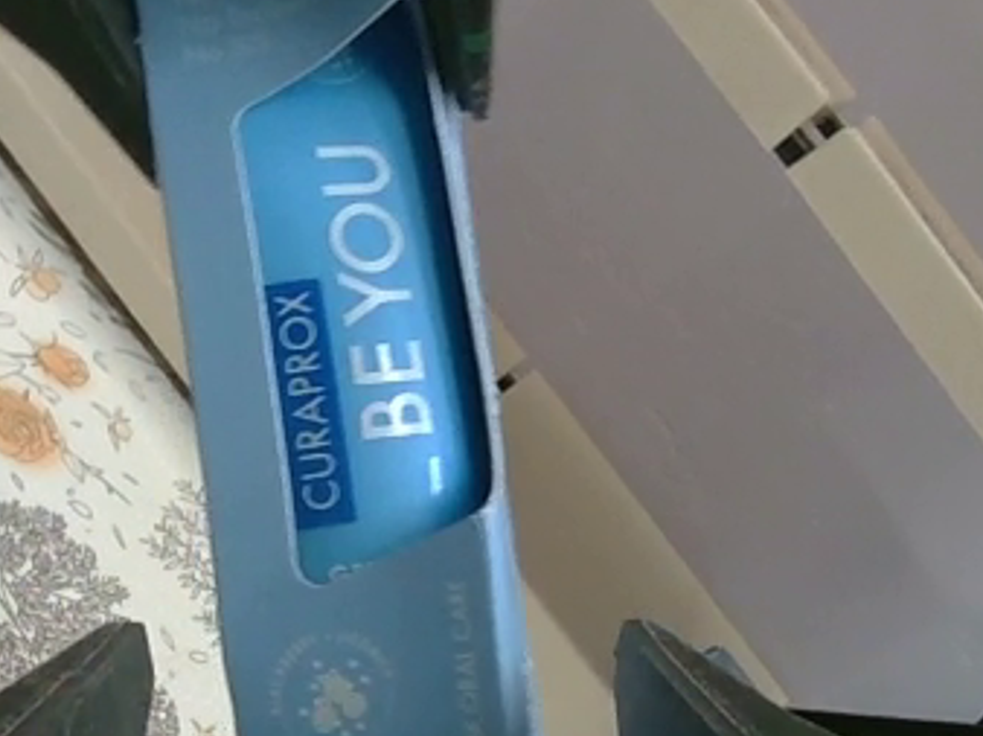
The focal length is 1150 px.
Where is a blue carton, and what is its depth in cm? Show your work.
Pixel: (306, 126)
Edges: (197, 427), (491, 387)
Size in the image = √((491 - 197)² + (427 - 387)²) = 297 px
Real size ≈ 3.8 cm
Depth = focal length · real size / size in the image = 1150 · 3.8 / 297 = 14.7 cm
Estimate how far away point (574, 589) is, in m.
0.52
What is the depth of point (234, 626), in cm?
14.5
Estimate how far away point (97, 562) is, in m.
0.35
